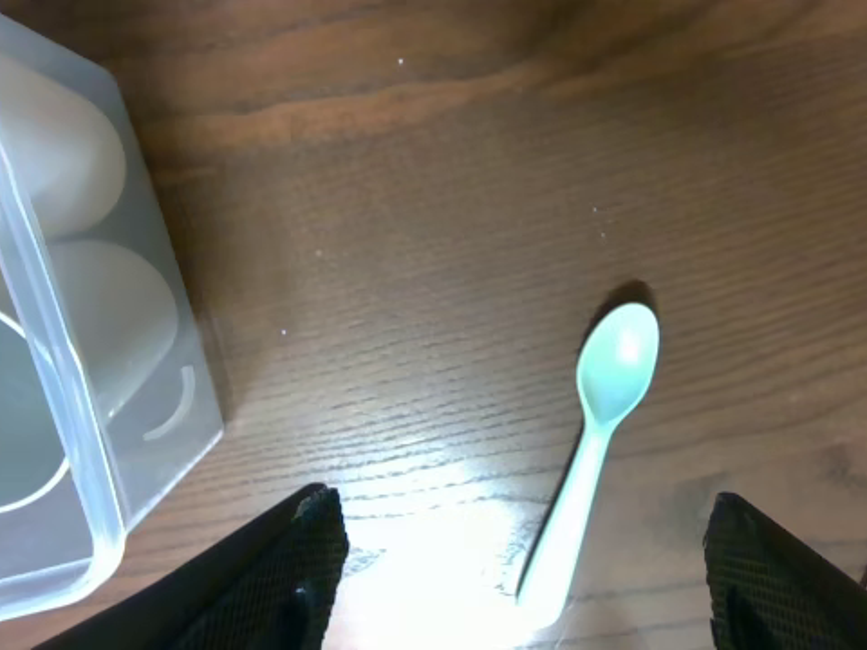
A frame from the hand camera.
Which way must you shift to be aligned with the cup near (6, 463): left or right?
A: left
B: right
Answer:
A: left
Teleop check — nudging the hand 2 in forward, would it still be short of the cup near (6, 463)?
A: No
B: Yes
Answer:
B: Yes
